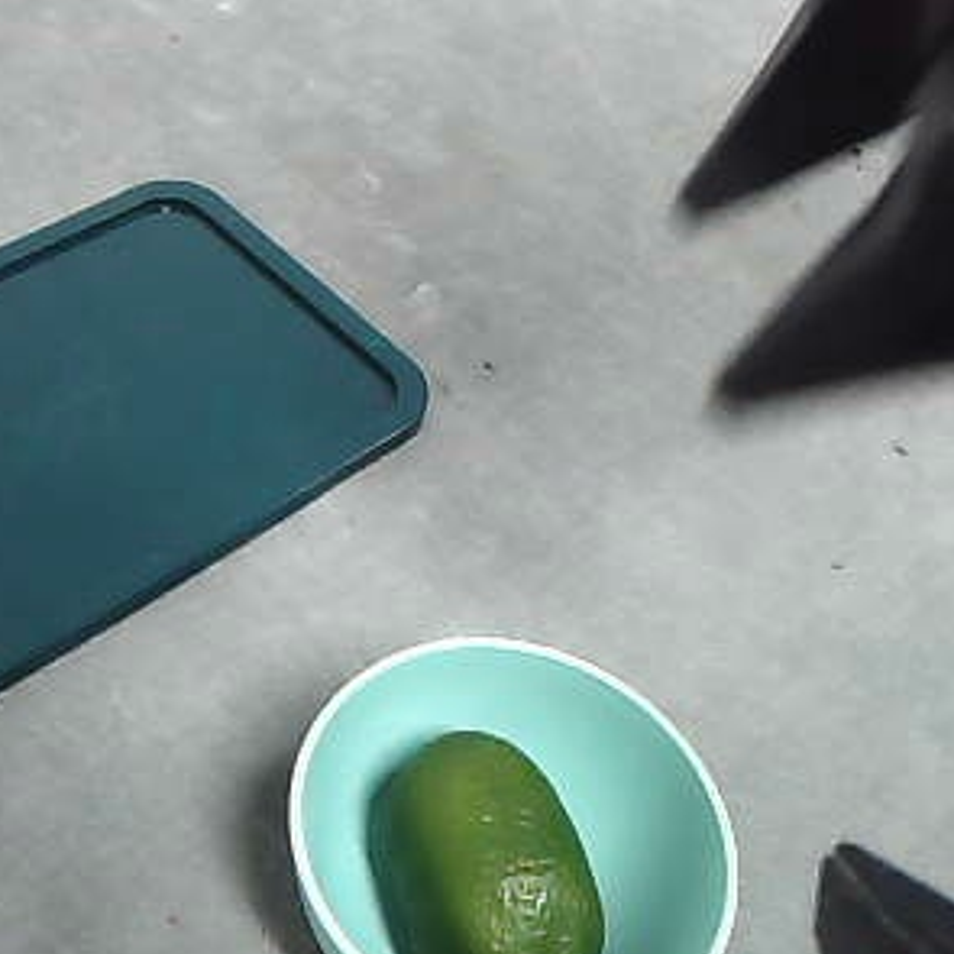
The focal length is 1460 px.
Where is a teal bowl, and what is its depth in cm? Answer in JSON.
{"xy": [667, 793], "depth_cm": 41.6}
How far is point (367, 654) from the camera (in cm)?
48.3
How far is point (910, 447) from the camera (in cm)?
58.0
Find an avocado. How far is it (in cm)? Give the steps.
Location: (483, 881)
Opposite edges: (386, 922), (585, 856)
Size in pixels = √((585 - 386)² + (922 - 856)²) = 210 px
Actual size ≈ 5.9 cm
Depth = focal length · actual size / size in pixels = 1460 · 5.9 / 210 = 41.0 cm
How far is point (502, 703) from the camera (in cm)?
43.5
